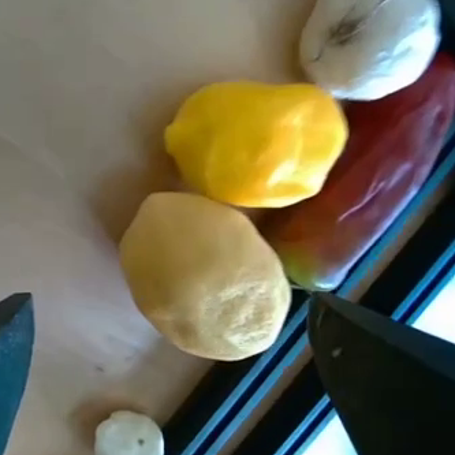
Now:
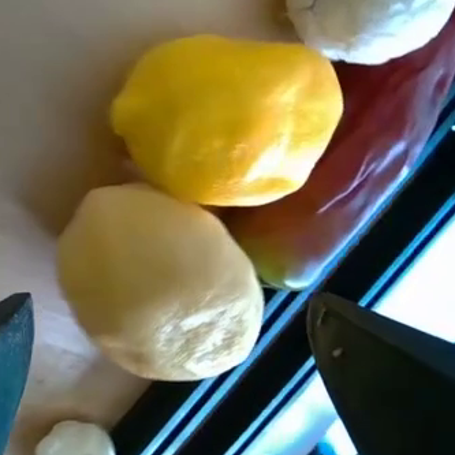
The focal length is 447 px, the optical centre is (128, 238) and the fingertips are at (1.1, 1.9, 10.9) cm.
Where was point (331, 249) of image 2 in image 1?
[351, 255]
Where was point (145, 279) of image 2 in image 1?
[190, 259]
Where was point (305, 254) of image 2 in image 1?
[328, 258]
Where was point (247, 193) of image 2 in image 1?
[270, 196]
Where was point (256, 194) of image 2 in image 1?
[277, 197]
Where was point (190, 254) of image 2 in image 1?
[225, 241]
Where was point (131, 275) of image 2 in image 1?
[179, 256]
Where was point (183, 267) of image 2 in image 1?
[219, 251]
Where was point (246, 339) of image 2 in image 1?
[274, 318]
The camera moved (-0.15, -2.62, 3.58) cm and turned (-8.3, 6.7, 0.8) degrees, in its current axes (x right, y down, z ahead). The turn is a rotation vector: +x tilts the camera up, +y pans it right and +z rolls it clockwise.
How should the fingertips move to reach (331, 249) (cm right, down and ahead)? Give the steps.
Same point in image 1: (351, 255)
Lens distortion: small
With the camera's turn undone = (351, 255) rotated by (8.3, -6.7, -0.8) degrees = (290, 188)
Disparity in y = 188 - 249 = -61 px
Pixels from centre = 188 - 238 = -50 px
Depth = (focal length * move down - pixels from centre * move ahead) / disparity = (447 * (-2.62) - (-50) * 3.58) / (-61) = (-1171.14 - (-179)) / (-61) = -992.14 / (-61) = 16.3 cm
Right of the camera = (x - centre x) * depth / focal length = (331 - 128) * 16.3 / 447 = 7.4 cm
Down from the camera = (y - centre y) * depth / focal length = (249 - 238) * 16.3 / 447 = 0.4 cm
Offset = (right, down, depth) - fingertips = (7.4, 0.4, 16.3) - (1.1, 1.9, 10.9) = (6.3, -1.5, 5.4) cm
Would closing now pinch that exact spot? no
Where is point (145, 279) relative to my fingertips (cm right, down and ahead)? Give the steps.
Same point in image 1: (190, 259)
Lens distortion: small
With the camera's turn undone = (190, 259) rotated by (8.3, -6.7, -0.8) degrees = (137, 194)
Disparity in y = 194 - 279 = -85 px
Pixels from centre = 194 - 238 = -44 px
Depth = (focal length * move down - pixels from centre * move ahead) / disparity = (447 * (-2.62) - (-44) * 3.58) / (-85) = (-1171.14 - (-157.52)) / (-85) = -1013.62 / (-85) = 11.9 cm
Right of the camera = (x - centre x) * depth / focal length = (145 - 128) * 11.9 / 447 = 0.5 cm
Down from the camera = (y - centre y) * depth / focal length = (279 - 238) * 11.9 / 447 = 1.1 cm
Offset = (right, down, depth) - fingertips = (0.5, 1.1, 11.9) - (1.1, 1.9, 10.9) = (-0.6, -0.8, 1.0) cm
Would closing now pinch that exact spot? maybe
